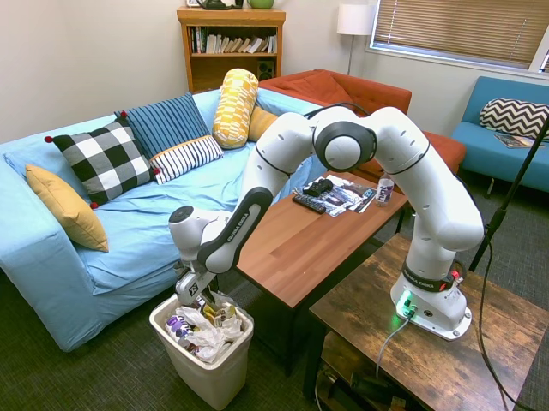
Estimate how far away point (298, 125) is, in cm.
72.4
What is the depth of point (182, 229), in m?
0.845
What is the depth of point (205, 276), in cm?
97.4
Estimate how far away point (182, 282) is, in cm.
91.0
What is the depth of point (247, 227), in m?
0.780
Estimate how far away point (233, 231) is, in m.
0.777
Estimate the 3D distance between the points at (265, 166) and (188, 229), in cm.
26.3
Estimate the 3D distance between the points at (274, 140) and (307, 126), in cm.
7.8
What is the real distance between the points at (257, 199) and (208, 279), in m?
0.364
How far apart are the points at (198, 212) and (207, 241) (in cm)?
9.1
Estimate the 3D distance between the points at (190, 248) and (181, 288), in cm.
11.8
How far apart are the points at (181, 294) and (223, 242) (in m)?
0.238
